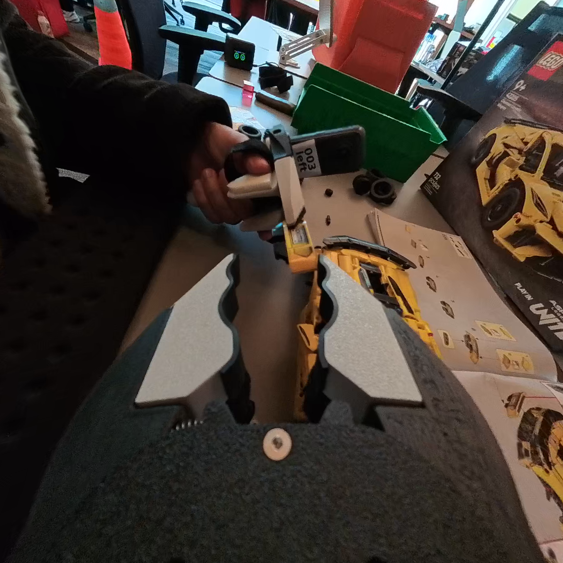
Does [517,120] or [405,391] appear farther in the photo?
[517,120]

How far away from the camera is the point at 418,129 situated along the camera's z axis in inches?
17.33

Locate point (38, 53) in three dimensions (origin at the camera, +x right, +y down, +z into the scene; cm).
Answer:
(-22.8, -21.4, 22.2)

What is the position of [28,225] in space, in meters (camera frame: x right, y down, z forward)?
(-0.228, -0.051, 0.213)

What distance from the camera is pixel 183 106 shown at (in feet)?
0.734

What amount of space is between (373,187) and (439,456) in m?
0.462

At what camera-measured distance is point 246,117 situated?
0.505m

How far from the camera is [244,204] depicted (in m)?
0.232

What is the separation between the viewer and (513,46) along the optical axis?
94.1 centimetres

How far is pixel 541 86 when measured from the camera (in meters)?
0.356

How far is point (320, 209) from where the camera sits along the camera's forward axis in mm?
379

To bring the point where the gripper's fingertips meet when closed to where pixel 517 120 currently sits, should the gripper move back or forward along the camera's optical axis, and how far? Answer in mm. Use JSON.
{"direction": "forward", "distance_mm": 227}

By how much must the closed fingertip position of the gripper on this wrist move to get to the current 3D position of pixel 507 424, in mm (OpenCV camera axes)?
(219, 153, 76)

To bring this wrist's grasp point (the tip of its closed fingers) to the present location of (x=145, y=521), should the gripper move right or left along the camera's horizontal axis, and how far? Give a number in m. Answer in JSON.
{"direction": "left", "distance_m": 0.022}

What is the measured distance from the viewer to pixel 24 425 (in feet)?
0.434

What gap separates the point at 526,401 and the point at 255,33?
150.9cm

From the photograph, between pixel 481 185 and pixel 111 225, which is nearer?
pixel 111 225

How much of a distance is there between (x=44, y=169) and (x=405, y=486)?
318mm

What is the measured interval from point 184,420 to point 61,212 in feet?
0.841

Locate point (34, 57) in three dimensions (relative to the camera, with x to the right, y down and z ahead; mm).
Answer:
(-230, -208, 220)

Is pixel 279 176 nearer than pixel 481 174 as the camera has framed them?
Yes

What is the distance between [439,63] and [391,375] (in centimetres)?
386.9

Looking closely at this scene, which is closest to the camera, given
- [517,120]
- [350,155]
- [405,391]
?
[405,391]

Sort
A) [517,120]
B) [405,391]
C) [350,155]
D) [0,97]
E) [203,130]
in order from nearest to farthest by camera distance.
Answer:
[405,391] < [0,97] < [203,130] < [350,155] < [517,120]

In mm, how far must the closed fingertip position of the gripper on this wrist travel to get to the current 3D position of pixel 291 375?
116

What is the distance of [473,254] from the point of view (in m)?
0.428

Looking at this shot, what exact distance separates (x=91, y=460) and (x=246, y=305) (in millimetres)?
189
